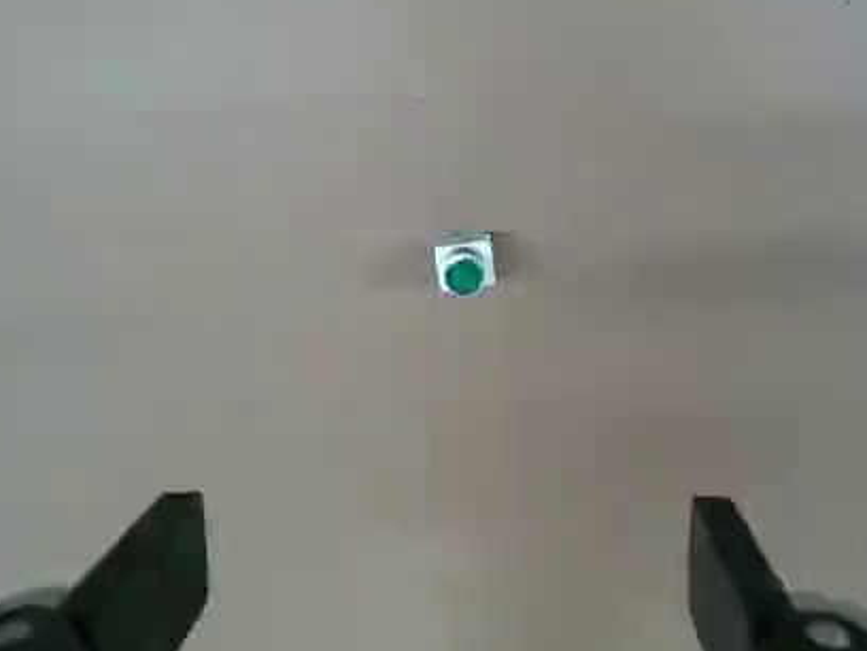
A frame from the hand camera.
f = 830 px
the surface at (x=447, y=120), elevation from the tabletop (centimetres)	0.0
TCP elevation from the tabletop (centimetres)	43.2
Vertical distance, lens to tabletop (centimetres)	57.6
